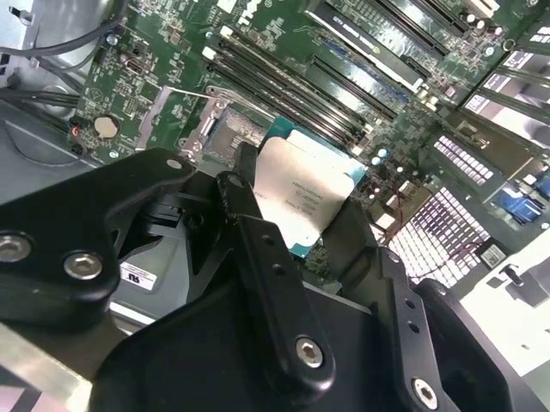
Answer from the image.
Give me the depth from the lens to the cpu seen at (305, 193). about 14.4 cm
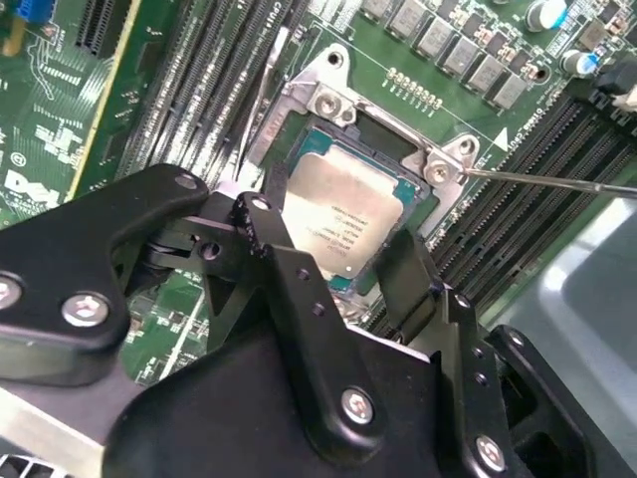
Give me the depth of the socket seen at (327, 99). about 13.1 cm
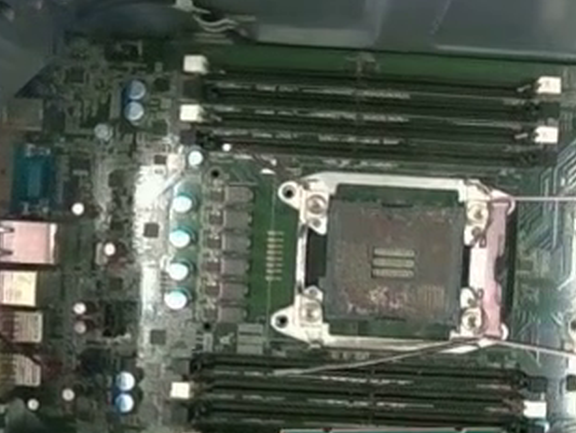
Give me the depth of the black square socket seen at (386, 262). about 31.9 cm
